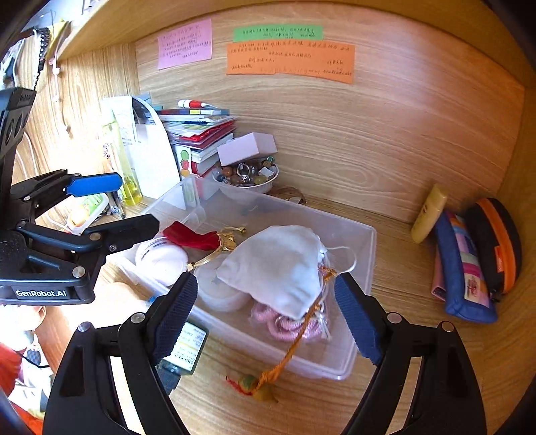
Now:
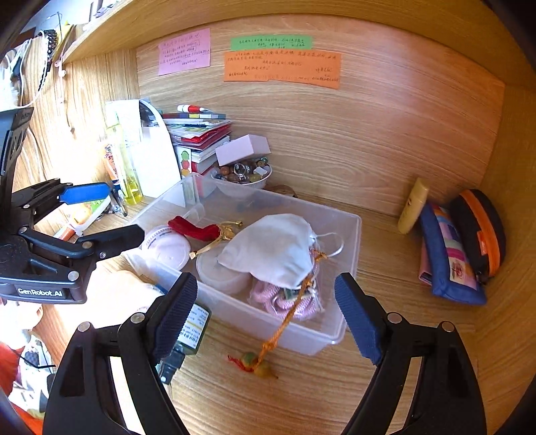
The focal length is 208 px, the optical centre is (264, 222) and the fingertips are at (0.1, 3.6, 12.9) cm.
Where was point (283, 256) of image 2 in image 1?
[288, 278]
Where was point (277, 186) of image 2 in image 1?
[284, 188]
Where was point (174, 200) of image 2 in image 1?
[174, 202]
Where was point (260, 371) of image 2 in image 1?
[259, 395]
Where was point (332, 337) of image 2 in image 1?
[339, 372]
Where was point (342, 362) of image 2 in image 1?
[347, 385]
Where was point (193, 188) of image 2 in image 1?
[194, 190]
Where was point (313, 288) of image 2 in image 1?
[321, 312]
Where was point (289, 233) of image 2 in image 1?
[295, 249]
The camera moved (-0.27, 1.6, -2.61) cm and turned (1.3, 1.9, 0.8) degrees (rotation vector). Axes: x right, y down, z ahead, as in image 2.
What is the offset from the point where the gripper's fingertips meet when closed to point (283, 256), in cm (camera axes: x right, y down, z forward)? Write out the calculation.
In image 1: (288, 278)
Lens distortion: small
With the camera's turn undone = (288, 278) rotated by (-1.3, -1.9, -0.8) degrees = (282, 283)
Shift in y = 283 - 256 = 27 px
Pixels from centre = 283 - 222 = 61 px
Depth = (focal length × move down - pixels from centre × move ahead) / shift = (208 × 1.6 - 61 × (-2.61)) / 27 = (332.8 - (-159.21)) / 27 = 492.01 / 27 = 18.2 cm
Right of the camera = (x - centre x) × depth / focal length = (283 - 264) × 18.2 / 208 = 1.7 cm
Down from the camera = (y - centre y) × depth / focal length = (256 - 222) × 18.2 / 208 = 3.0 cm
Offset = (right, down, depth) - fingertips = (1.7, 3.0, 18.2) - (0.1, 3.6, 12.9) = (1.6, -0.6, 5.3) cm
Between the fingers? no
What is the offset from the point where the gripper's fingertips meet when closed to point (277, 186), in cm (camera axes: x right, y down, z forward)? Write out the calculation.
In image 1: (284, 188)
Lens distortion: small
With the camera's turn undone = (284, 188) rotated by (-1.3, -1.9, -0.8) degrees = (277, 193)
Shift in y = 193 - 186 = 7 px, too small to triangulate
Depth by eye ≈ 35.5 cm
Right of the camera ≈ 2.2 cm
Down from the camera ≈ -6.3 cm
Offset = (right, down, depth) - fingertips = (2.2, -6.3, 35.5) - (0.1, 3.6, 12.9) = (2.1, -9.9, 22.6) cm
Between the fingers? no
